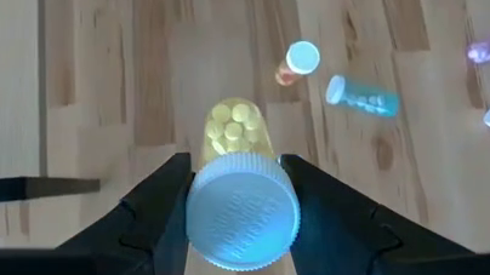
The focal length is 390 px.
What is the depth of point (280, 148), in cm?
36.9
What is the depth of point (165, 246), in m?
0.064
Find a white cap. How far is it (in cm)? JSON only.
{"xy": [243, 217], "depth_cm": 8.4}
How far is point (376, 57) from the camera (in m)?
0.392
